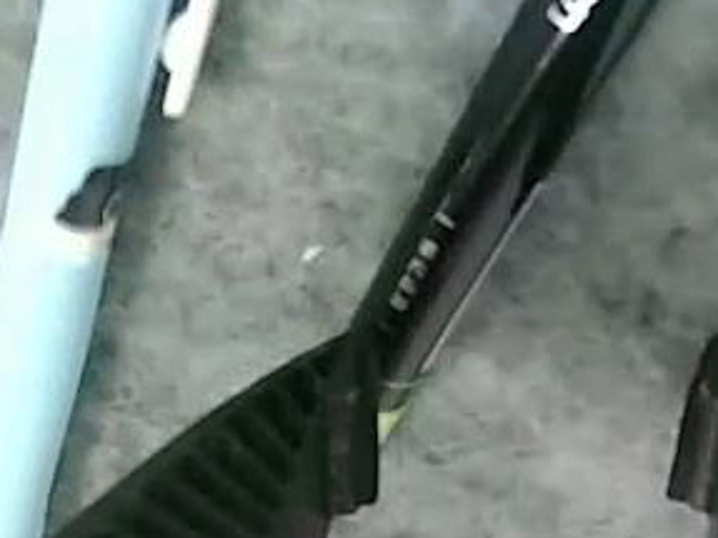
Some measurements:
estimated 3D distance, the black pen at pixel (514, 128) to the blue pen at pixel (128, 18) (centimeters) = 4
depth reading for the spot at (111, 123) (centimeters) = 12
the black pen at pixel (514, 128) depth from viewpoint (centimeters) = 11
